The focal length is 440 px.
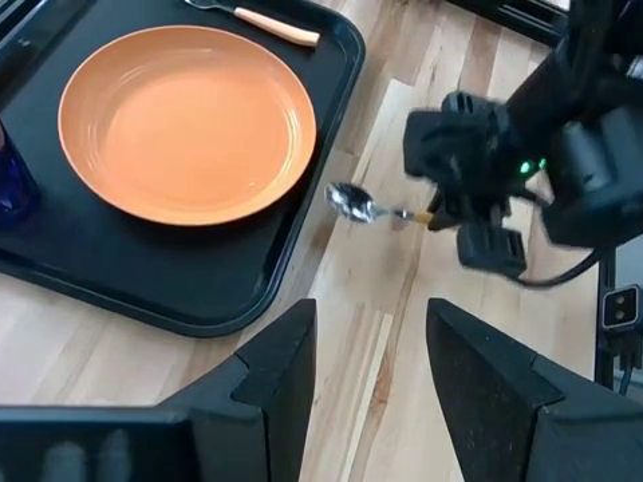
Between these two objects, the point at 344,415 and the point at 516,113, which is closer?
the point at 516,113

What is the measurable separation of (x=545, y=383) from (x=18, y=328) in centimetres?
42.8

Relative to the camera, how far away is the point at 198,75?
1.671 ft

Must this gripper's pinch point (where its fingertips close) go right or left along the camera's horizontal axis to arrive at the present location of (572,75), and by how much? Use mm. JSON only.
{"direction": "right", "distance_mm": 133}

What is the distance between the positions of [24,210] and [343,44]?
421mm

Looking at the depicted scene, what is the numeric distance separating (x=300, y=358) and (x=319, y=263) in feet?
1.22

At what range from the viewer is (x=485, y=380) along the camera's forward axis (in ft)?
0.24

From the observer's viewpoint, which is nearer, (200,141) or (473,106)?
(473,106)

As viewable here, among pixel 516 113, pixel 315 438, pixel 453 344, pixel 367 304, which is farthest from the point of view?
pixel 367 304

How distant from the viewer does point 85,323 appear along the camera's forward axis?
15.13 inches

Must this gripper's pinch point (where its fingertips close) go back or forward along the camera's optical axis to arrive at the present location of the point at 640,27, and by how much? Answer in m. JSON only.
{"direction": "forward", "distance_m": 0.117}

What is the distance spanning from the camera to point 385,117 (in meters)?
0.55

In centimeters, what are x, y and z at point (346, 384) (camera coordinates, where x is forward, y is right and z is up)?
(40.5, 2.3, -13.5)

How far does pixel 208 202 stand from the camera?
1.467 ft

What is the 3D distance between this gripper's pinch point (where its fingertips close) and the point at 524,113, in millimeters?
248

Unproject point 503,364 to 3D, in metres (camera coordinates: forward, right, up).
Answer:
(0.070, 0.030, -0.020)

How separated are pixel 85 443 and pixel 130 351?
0.38 meters

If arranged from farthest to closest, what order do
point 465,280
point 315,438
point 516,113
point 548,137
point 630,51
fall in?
1. point 465,280
2. point 315,438
3. point 516,113
4. point 548,137
5. point 630,51

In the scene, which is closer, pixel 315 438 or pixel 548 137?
pixel 548 137

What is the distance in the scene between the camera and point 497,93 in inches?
24.15

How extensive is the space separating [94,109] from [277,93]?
0.19 metres

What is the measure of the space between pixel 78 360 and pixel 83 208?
0.15m

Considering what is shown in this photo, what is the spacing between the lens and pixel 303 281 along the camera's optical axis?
1.442 ft

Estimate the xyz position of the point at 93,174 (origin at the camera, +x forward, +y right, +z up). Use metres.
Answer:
(0.425, -0.220, 0.064)

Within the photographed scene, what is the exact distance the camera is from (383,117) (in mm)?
552

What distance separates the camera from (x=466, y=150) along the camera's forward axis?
340mm

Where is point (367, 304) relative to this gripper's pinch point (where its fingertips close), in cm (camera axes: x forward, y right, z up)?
(33.4, 3.3, -4.5)
